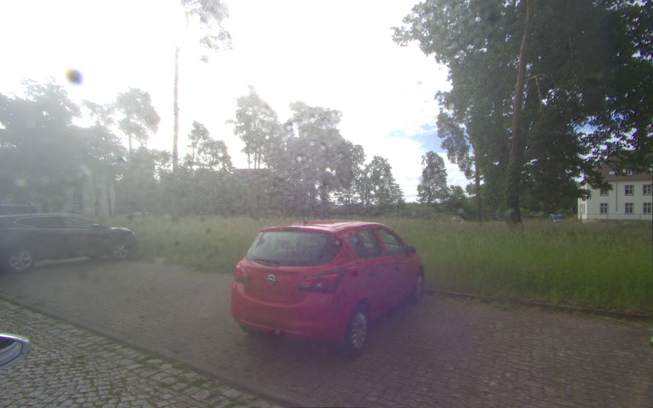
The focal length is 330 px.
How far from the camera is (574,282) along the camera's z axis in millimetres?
5833

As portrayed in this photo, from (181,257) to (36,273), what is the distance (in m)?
3.56

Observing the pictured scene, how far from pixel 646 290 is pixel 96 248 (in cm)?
1356

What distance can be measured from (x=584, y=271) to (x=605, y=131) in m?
23.0

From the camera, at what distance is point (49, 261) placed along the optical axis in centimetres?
1100

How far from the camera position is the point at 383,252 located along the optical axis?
15.2 feet

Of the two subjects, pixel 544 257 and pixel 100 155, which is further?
pixel 100 155

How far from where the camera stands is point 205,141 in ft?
245

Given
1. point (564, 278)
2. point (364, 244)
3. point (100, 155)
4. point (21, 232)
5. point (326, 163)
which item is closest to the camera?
point (364, 244)

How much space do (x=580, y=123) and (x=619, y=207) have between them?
250 ft

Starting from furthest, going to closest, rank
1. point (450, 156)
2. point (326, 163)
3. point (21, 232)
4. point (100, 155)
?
point (100, 155) > point (326, 163) > point (450, 156) > point (21, 232)

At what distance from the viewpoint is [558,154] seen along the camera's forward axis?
17447 millimetres

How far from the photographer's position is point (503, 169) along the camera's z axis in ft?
87.9

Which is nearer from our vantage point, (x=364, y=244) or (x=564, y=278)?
(x=364, y=244)

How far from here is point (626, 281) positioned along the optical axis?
5568 millimetres

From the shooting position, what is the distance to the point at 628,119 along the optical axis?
24.7m

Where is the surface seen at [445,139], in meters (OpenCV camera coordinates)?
(16.07, -9.21, 45.23)

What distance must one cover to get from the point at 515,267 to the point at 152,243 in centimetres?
1178

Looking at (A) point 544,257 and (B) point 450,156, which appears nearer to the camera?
(A) point 544,257

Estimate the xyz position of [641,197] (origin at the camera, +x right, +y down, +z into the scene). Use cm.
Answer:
(6720, -266, 7123)

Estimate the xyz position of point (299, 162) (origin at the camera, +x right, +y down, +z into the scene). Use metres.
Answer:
(-4.83, -8.24, 59.38)

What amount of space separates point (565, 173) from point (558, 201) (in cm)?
145

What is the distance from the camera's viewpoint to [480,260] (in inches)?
270
